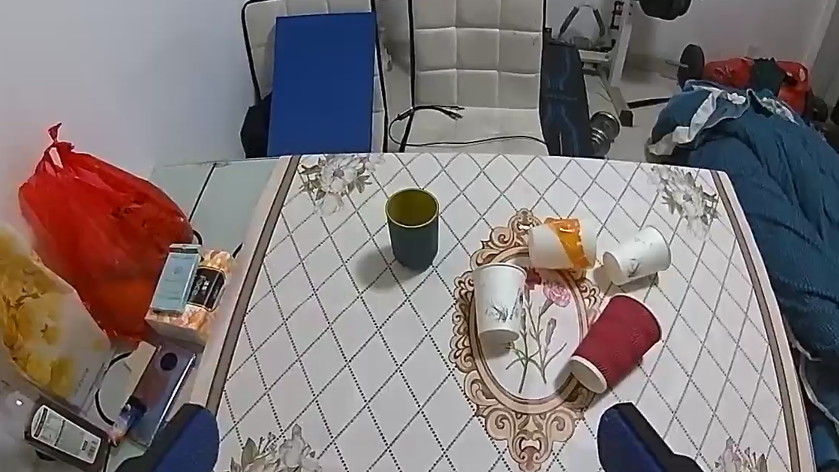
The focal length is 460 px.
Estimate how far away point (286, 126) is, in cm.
118.9
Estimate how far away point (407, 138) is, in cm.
129.5
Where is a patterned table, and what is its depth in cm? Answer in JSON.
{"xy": [374, 422], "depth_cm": 53.7}
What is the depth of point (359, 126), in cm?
119.2
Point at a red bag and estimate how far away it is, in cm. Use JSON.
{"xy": [104, 235], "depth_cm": 55.1}
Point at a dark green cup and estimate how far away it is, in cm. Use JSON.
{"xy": [412, 229], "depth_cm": 58.0}
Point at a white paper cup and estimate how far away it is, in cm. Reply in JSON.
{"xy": [498, 304], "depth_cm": 55.7}
